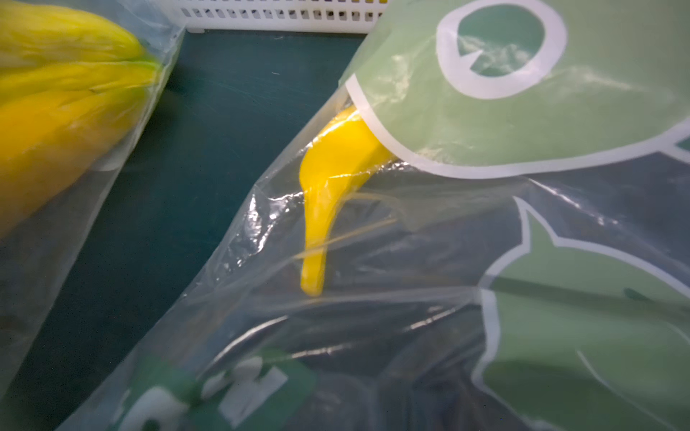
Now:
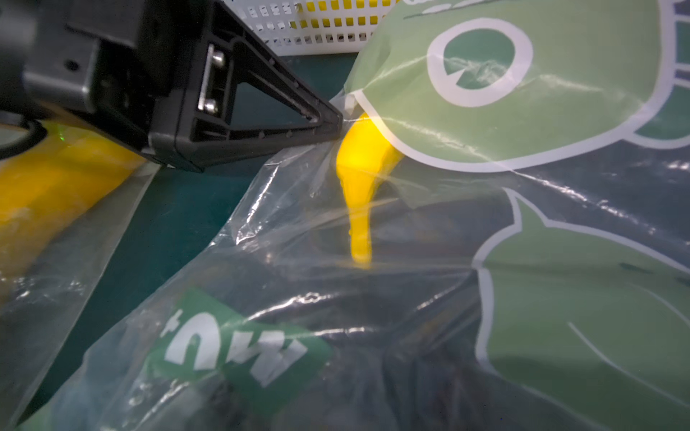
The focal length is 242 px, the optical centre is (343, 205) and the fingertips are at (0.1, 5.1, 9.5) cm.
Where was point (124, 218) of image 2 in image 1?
[80, 228]
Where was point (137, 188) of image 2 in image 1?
[97, 189]
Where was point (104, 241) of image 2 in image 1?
[56, 259]
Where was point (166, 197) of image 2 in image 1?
[135, 201]
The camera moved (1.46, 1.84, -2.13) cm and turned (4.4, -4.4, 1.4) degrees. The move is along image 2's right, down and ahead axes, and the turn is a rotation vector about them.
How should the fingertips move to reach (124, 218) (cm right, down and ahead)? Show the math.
In image 1: (80, 228)
Lens distortion: small
Corrected for the turn = (80, 228) rotated by (-4.4, 4.4, -1.4) degrees = (116, 250)
Shift in y = 250 - 218 = 32 px
Pixels from centre = 250 - 205 = 45 px
Depth = (focal length * move down - pixels from centre * move ahead) / shift = (242 * 1.84 - 45 * (-2.13)) / 32 = (445.28 - (-95.85)) / 32 = 541.13 / 32 = 16.9 cm
Right of the camera = (x - centre x) * depth / focal length = (124 - 343) * 16.9 / 242 = -15.3 cm
Down from the camera = (y - centre y) * depth / focal length = (218 - 205) * 16.9 / 242 = 0.9 cm
Offset = (right, down, depth) - fingertips = (-15.3, 0.9, 16.9) - (0.1, 5.1, 9.5) = (-15.4, -4.2, 7.4) cm
Would closing now pinch that exact spot? no
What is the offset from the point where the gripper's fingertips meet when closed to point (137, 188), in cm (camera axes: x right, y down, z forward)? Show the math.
In image 1: (97, 189)
Lens distortion: small
Corrected for the turn = (97, 189) rotated by (-4.4, 4.4, -1.4) degrees = (132, 213)
Shift in y = 213 - 188 = 25 px
Pixels from centre = 213 - 205 = 8 px
Depth = (focal length * move down - pixels from centre * move ahead) / shift = (242 * 1.84 - 8 * (-2.13)) / 25 = (445.28 - (-17.04)) / 25 = 462.32 / 25 = 18.5 cm
Right of the camera = (x - centre x) * depth / focal length = (137 - 343) * 18.5 / 242 = -15.7 cm
Down from the camera = (y - centre y) * depth / focal length = (188 - 205) * 18.5 / 242 = -1.3 cm
Offset = (right, down, depth) - fingertips = (-15.7, -1.3, 18.5) - (0.1, 5.1, 9.5) = (-15.8, -6.4, 9.0) cm
Would closing now pinch that exact spot? no
